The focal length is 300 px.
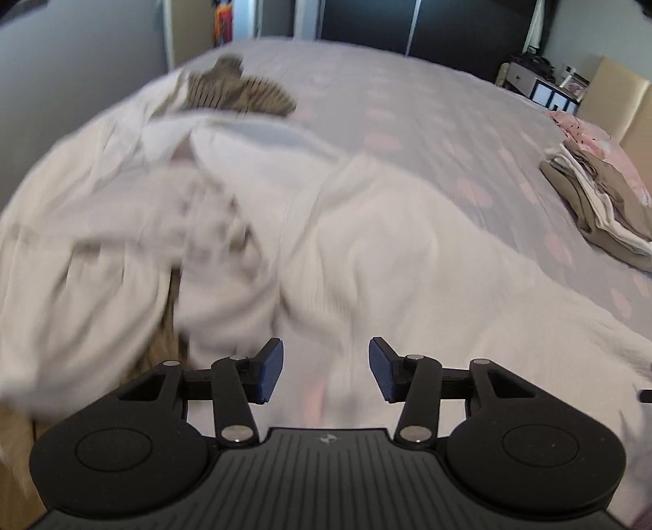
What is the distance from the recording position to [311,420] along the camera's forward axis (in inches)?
9.41

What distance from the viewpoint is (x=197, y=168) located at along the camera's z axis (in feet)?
1.166

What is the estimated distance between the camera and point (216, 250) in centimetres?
26.9

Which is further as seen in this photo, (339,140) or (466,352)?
(339,140)

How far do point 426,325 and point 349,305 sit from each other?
0.086 metres

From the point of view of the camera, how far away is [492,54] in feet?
5.400

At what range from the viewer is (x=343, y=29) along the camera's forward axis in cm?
182.3

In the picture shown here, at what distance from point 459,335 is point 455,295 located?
5.3 centimetres

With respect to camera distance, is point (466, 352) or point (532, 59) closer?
point (466, 352)

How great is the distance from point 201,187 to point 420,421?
1.159ft

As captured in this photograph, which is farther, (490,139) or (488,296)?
(490,139)

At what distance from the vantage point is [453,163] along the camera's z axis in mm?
538

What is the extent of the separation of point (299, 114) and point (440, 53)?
6.636 ft

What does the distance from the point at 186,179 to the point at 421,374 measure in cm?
34.7

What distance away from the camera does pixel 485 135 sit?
67.0 cm

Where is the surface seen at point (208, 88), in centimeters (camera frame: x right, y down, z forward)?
(-20.5, -30.2, 41.1)

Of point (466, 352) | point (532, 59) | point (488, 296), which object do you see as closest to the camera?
point (466, 352)

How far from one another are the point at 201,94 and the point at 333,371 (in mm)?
463

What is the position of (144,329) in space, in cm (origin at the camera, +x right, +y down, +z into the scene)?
(-15.7, 5.1, 21.5)

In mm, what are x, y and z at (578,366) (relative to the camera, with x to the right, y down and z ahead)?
(334, 132, 289)

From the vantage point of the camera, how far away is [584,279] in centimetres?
39.6

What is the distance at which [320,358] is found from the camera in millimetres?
274

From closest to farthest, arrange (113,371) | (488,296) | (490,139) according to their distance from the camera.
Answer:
(113,371), (488,296), (490,139)
